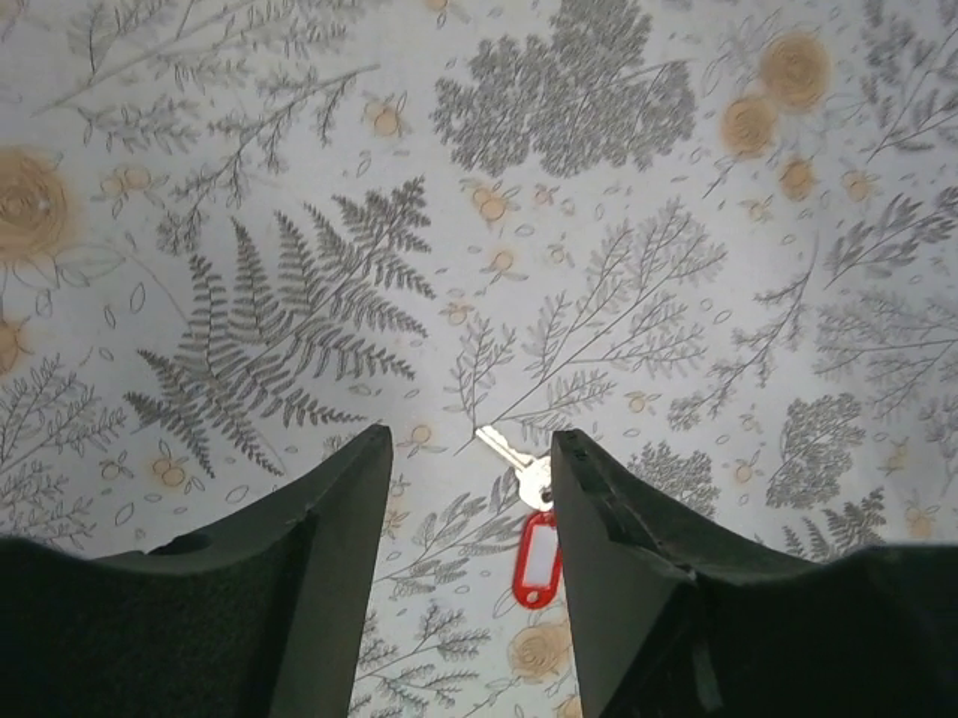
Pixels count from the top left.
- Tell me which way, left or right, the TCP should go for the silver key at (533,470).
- right
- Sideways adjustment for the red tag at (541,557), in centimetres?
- right: 3.2 cm
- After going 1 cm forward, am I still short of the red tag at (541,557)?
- yes
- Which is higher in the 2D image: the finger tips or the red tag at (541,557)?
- the finger tips
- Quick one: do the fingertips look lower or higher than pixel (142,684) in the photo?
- higher
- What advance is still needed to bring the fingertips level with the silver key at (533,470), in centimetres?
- 5.9 cm
